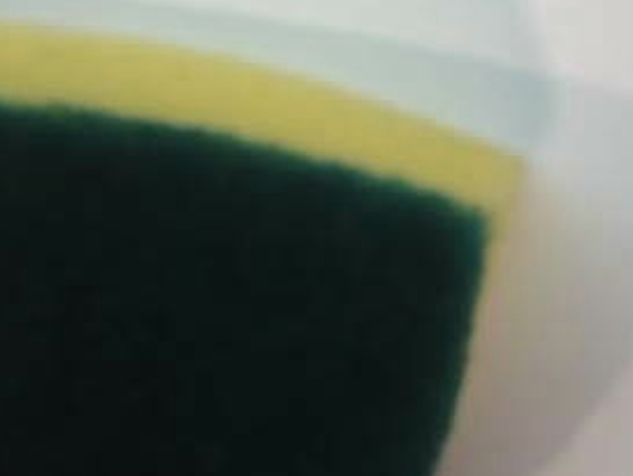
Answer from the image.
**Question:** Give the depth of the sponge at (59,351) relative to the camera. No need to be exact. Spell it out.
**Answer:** nine centimetres

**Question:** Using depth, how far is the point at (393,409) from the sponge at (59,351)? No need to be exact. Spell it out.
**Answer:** three centimetres

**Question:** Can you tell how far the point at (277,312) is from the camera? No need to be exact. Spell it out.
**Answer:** nine centimetres

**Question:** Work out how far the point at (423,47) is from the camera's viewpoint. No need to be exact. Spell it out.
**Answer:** ten centimetres

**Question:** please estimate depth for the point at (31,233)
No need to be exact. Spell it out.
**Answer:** nine centimetres

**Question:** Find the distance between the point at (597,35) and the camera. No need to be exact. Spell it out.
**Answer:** ten centimetres

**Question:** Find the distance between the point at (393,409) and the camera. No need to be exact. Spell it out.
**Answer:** nine centimetres

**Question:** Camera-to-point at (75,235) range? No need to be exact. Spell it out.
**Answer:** nine centimetres

